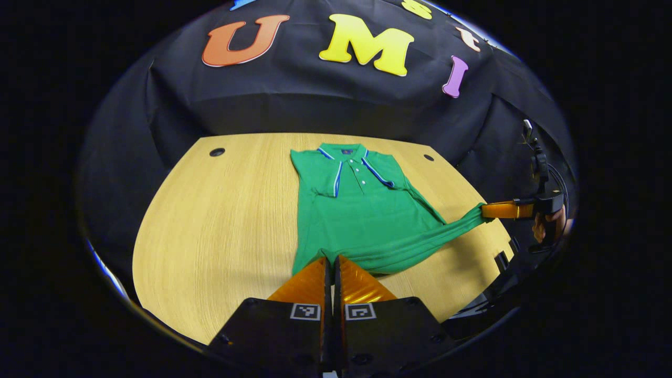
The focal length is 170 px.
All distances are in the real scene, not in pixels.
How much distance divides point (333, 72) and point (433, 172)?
1.734 ft

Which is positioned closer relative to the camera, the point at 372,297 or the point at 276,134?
the point at 372,297

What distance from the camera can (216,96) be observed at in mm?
374

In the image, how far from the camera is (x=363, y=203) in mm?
350

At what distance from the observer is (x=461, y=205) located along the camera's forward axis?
41.1cm

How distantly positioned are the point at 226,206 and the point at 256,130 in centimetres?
39.4

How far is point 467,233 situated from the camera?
12.65 inches

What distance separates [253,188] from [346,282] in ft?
1.022

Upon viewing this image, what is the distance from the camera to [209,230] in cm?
23.7

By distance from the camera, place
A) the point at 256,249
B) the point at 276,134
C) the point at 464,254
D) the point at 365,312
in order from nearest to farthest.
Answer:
the point at 365,312, the point at 256,249, the point at 464,254, the point at 276,134

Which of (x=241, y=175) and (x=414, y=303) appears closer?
(x=414, y=303)

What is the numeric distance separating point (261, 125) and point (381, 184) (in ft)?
1.563

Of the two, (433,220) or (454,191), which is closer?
(433,220)

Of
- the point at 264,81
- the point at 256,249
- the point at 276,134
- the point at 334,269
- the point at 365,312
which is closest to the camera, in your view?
the point at 365,312

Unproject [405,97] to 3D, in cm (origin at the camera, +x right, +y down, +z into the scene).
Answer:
(27.8, -42.1, 51.4)

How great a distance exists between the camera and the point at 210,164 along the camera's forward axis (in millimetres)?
371

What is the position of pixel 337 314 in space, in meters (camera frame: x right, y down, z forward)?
(0.002, 0.073, 0.067)

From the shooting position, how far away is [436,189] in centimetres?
45.1

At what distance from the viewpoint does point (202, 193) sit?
0.294 metres

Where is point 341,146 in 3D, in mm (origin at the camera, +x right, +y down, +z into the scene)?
(24, -177, 540)

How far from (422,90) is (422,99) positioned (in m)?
0.049

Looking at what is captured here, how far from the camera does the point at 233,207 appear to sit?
288mm

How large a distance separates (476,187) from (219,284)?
3.678 ft
